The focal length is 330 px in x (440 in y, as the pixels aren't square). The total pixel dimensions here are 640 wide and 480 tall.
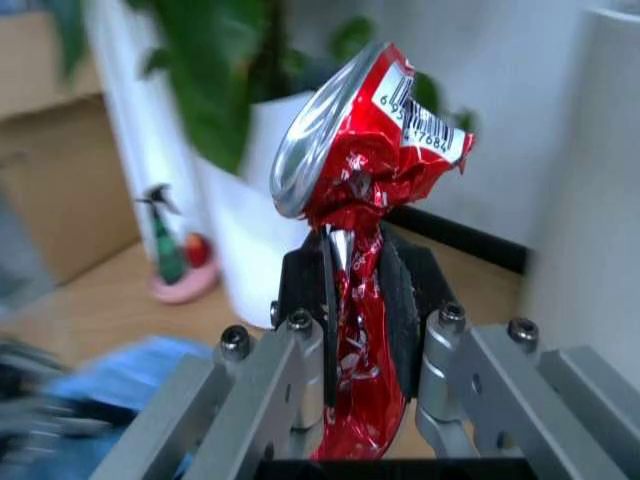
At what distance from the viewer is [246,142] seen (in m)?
0.48

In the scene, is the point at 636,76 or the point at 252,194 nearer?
the point at 636,76

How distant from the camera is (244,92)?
428 millimetres

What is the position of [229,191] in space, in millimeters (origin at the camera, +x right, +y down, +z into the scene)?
(-182, -78, 658)

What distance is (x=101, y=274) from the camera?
1046 mm

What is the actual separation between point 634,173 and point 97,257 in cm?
127.5

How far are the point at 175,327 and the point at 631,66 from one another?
904mm

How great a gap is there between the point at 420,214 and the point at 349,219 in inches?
36.35

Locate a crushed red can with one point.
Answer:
(364, 170)

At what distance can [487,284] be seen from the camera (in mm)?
833

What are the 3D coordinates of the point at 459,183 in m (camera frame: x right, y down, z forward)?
(0.392, -0.123, 0.886)

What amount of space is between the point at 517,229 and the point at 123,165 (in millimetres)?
1182

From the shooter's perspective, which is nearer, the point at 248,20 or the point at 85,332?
the point at 248,20

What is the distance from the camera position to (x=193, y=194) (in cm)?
92.8

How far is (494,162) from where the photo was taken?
2.653 ft

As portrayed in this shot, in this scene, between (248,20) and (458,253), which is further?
(458,253)

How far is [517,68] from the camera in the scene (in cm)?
71.0

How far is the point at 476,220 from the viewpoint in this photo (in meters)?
0.89
